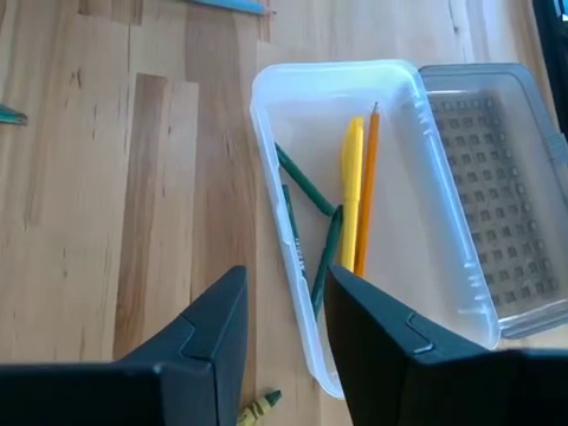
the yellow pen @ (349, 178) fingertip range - 190 millimeters
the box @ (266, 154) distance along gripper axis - 156 millimeters
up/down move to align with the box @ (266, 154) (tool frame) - up: 4 millimeters
